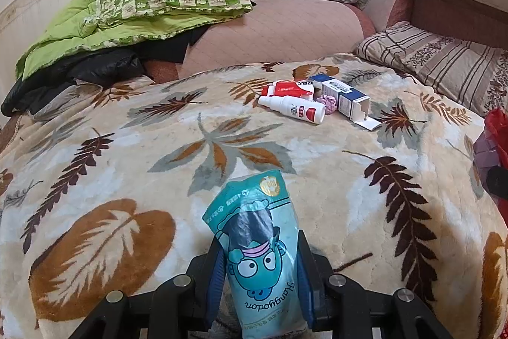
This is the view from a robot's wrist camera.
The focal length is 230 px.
[request] Before the grasp: does the teal cartoon packet fit within a 2.1cm grip aperture? Reply YES or NO.
[reply] NO
[request] Which is at a greater distance from the camera, the green quilt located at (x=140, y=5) or the teal cartoon packet?
[reply] the green quilt
[request] what depth is the leaf-print blanket located at (x=96, y=195) at
[reply] roughly 19.5cm
[request] How far are the leaf-print blanket located at (x=96, y=195) and the green quilt located at (x=140, y=5) from each other?
[reply] roughly 49.9cm
